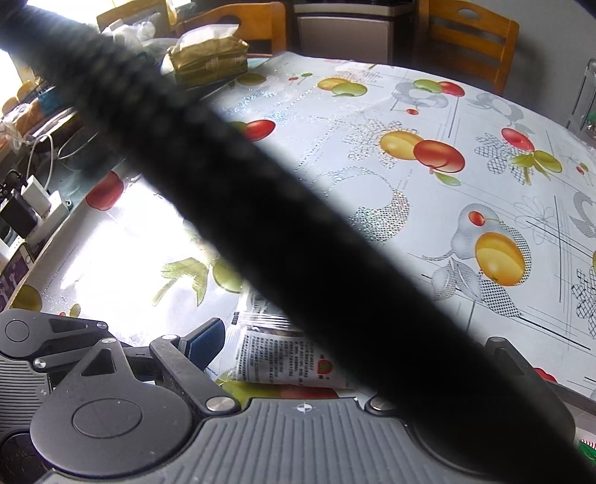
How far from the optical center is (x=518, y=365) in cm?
6.1

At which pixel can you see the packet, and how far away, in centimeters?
(282,357), 16.3 centimeters

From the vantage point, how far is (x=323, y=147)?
0.989 ft

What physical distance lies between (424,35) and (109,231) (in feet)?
4.304

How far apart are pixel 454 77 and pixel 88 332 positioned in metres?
1.377

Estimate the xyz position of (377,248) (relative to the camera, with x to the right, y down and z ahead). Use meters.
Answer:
(0.058, -0.005, 0.219)

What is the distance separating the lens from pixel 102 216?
28.3 centimetres

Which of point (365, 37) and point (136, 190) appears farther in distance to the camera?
point (365, 37)

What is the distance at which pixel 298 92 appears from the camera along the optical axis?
39.2cm

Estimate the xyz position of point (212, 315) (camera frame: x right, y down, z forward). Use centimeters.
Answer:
(-7.3, 4.8, 20.6)

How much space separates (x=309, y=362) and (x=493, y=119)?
0.426 m

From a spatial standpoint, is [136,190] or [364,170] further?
[136,190]

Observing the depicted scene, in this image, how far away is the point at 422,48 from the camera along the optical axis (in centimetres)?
88.4

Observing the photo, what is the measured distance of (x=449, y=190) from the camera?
24.6 centimetres

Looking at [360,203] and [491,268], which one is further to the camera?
[360,203]

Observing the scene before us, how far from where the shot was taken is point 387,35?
746 millimetres

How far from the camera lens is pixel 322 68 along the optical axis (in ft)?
1.459

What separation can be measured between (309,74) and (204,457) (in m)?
0.543

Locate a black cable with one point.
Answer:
(260,208)
